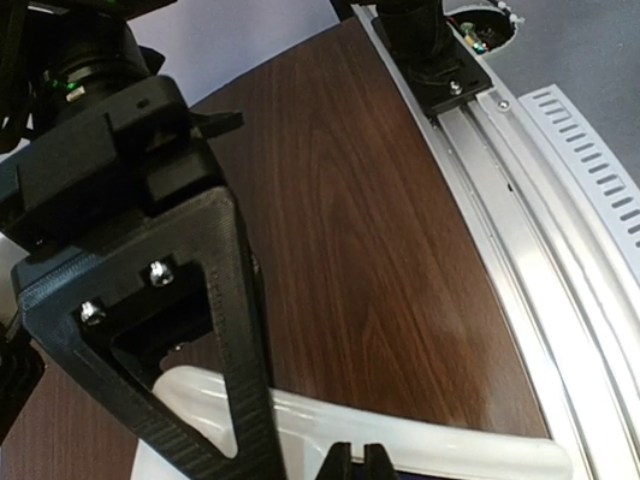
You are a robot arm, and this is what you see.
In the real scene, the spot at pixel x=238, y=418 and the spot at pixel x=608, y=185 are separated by 276 mm, point to point.
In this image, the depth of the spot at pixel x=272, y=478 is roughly 88 mm.
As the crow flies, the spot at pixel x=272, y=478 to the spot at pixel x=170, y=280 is 55 mm.
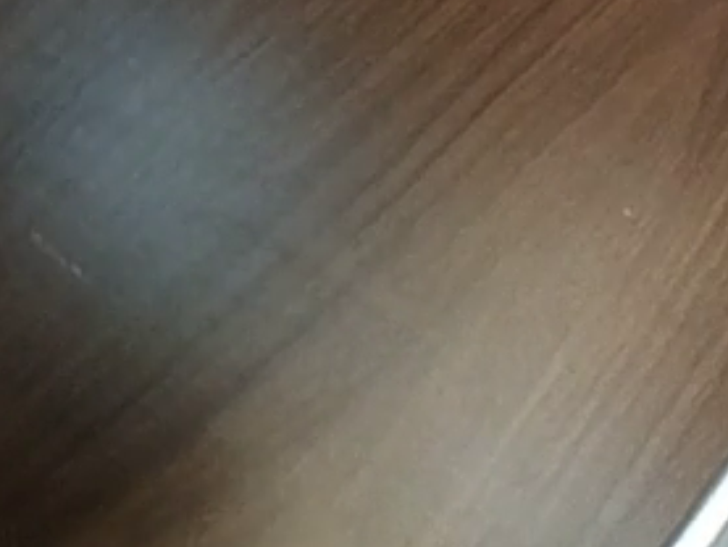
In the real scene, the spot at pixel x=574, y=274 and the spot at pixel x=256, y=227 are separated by 82 mm, point to point.
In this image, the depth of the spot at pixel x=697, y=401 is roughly 231 mm.
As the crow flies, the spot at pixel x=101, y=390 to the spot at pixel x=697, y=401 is 156 mm.
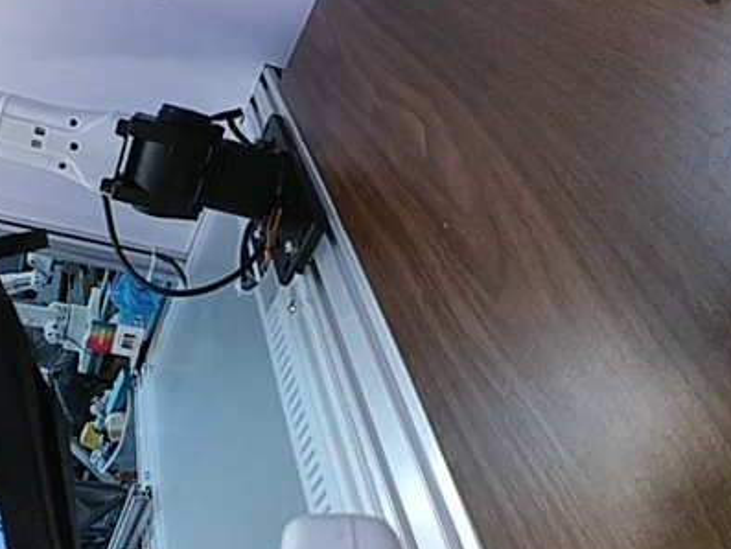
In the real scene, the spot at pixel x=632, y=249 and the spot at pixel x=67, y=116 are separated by 395 mm, point to point.
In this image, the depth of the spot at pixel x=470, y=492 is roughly 274 mm.
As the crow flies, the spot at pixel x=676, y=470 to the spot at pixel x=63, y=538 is 186 mm.
